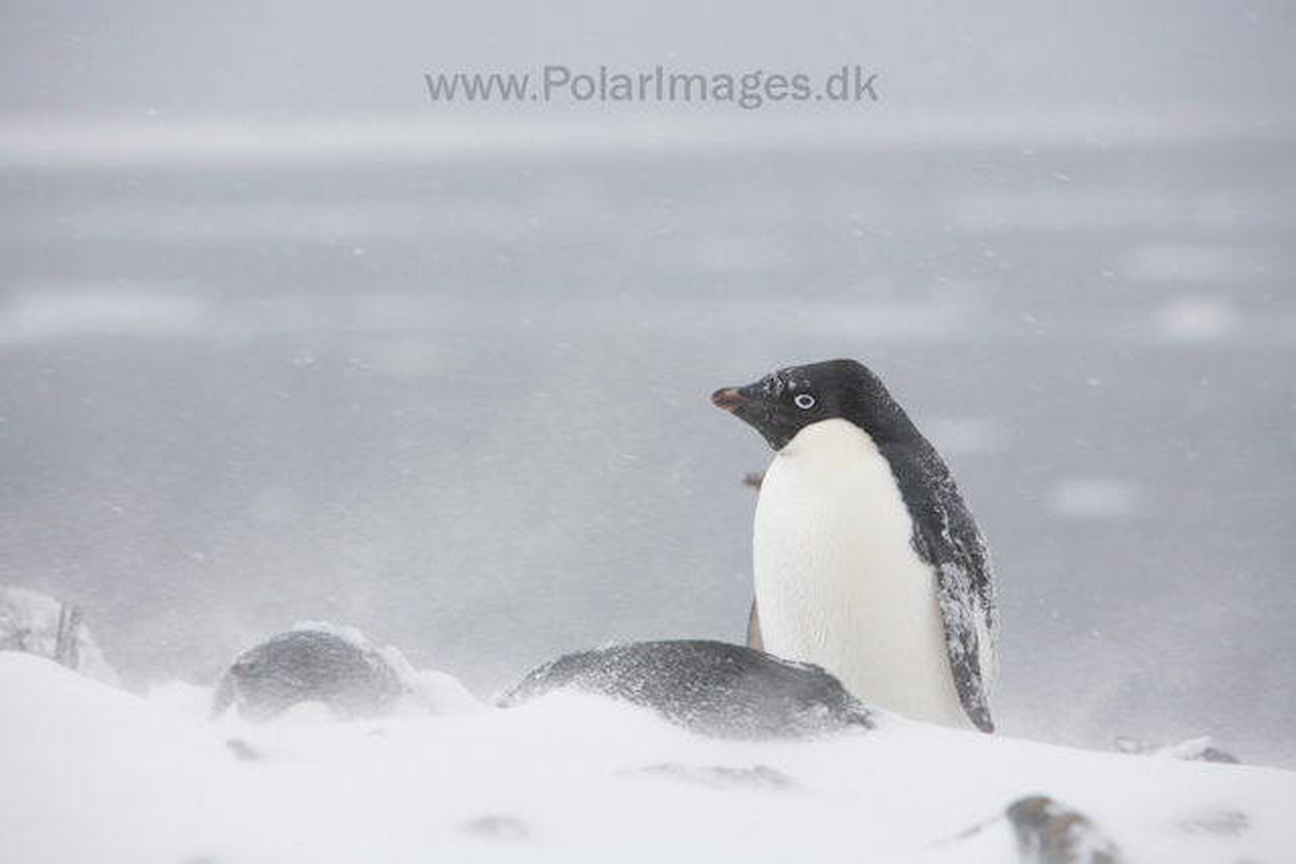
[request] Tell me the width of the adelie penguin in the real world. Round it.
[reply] 1 foot
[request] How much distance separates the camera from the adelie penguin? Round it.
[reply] 8 feet
